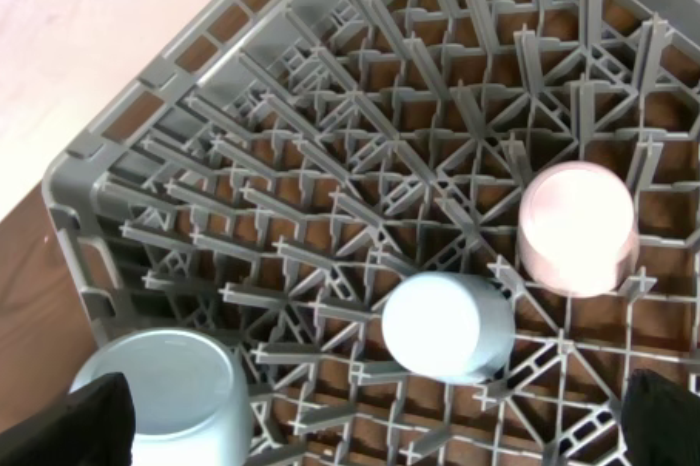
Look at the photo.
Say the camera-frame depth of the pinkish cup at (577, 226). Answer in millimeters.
261mm.

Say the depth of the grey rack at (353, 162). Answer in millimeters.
426mm.

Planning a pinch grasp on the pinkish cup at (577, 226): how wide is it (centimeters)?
5.8cm.

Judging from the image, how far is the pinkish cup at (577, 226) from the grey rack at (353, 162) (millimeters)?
215mm.

